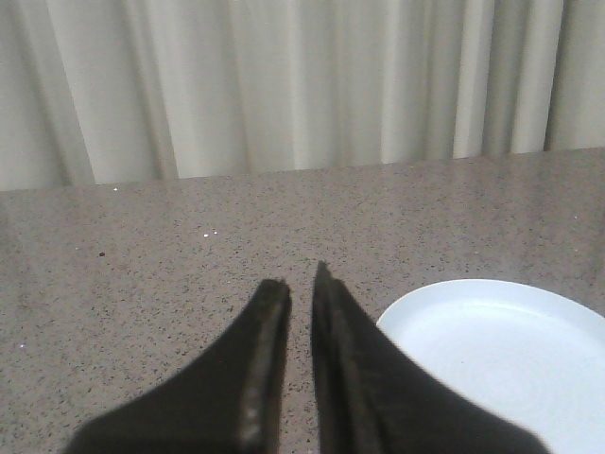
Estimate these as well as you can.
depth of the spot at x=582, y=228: 49.4 cm
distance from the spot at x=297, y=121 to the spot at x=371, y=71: 12.5 cm
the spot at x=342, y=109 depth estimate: 67.8 cm
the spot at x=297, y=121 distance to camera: 67.3 cm
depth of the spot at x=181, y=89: 64.6 cm
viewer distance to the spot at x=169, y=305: 42.8 cm
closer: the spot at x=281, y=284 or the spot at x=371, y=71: the spot at x=281, y=284
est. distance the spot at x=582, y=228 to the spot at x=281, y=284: 48.6 cm
